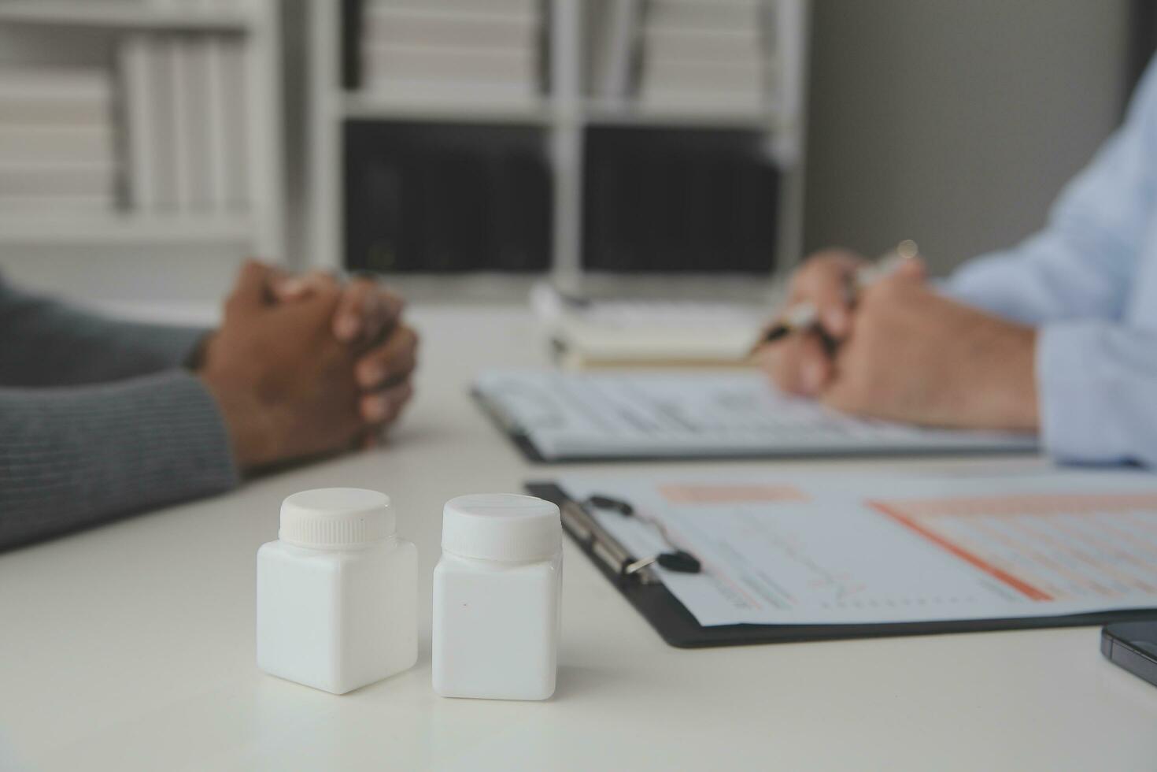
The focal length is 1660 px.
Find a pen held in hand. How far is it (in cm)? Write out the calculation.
Pixel: (855, 286)
Edges: (751, 350), (916, 246)
Size in pixels = √((916 - 751)² + (350 - 246)²) = 195 px
Real size ≈ 12.7 cm
Depth = focal length · real size / size in pixels = 1660 · 12.7 / 195 = 108.1 cm
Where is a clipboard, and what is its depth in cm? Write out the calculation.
Pixel: (757, 454)
Edges: (484, 412), (1034, 449)
Size in pixels = √((1034 - 484)² + (449 - 412)²) = 551 px
Real size ≈ 31.4 cm
Depth = focal length · real size / size in pixels = 1660 · 31.4 / 551 = 94.6 cm
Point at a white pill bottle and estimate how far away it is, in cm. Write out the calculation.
Pixel: (336, 592)
Edges: (334, 692), (340, 488)
Size in pixels = √((340 - 334)² + (692 - 488)²) = 204 px
Real size ≈ 7.7 cm
Depth = focal length · real size / size in pixels = 1660 · 7.7 / 204 = 62.7 cm
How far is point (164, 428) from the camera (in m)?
0.821
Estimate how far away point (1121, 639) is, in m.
0.656
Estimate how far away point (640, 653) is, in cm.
66.0
